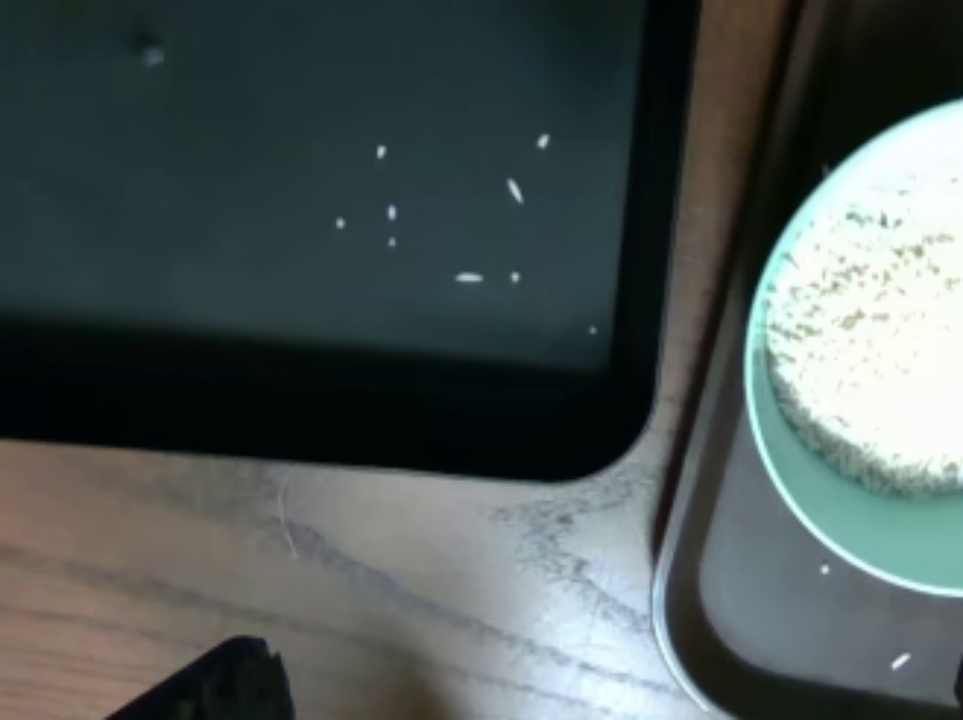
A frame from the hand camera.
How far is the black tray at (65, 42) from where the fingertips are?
That's about 22.6cm.
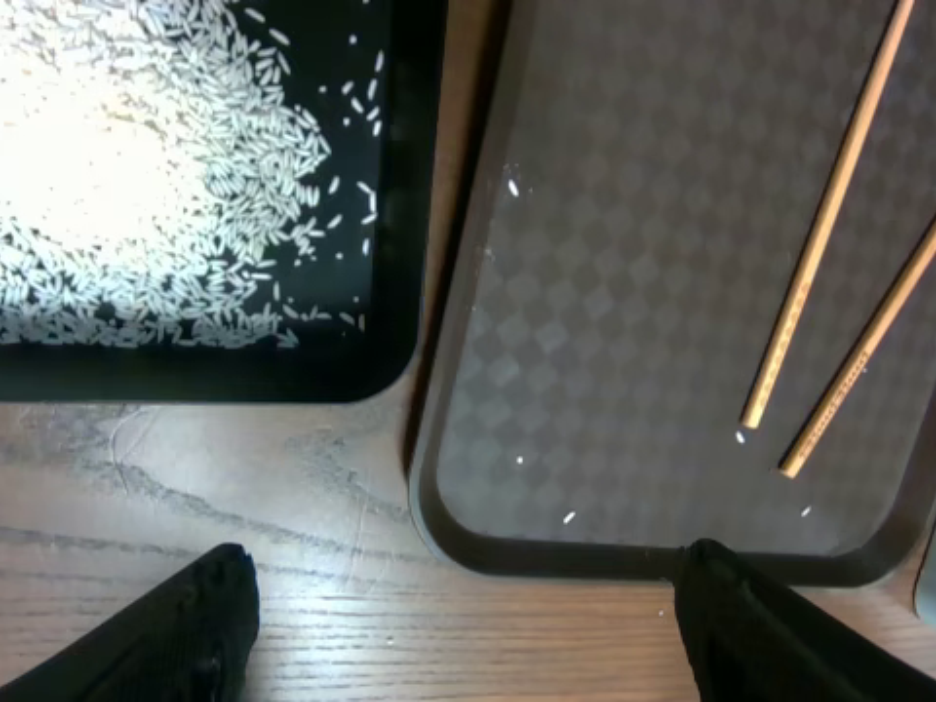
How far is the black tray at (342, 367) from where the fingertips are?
That's about 14.4cm.
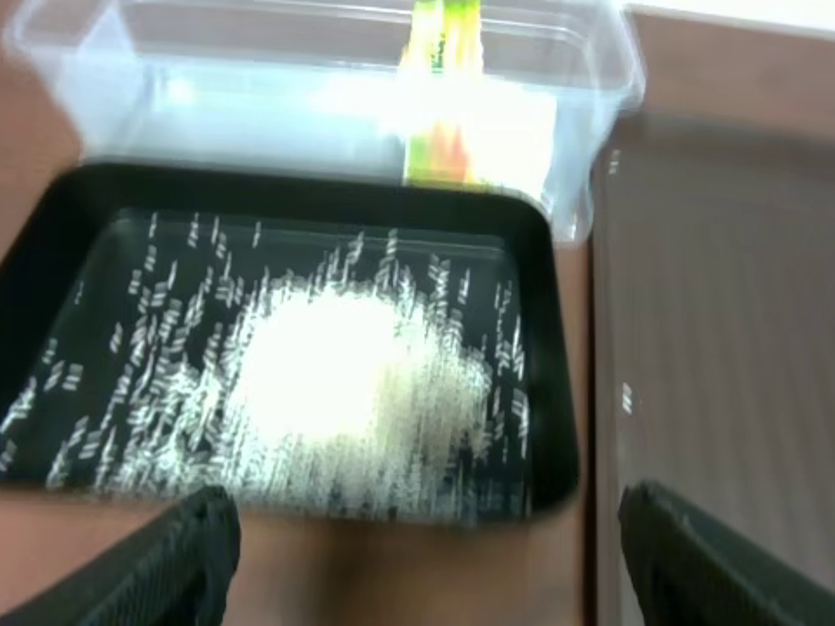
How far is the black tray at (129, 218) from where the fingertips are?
That's about 30.8cm.
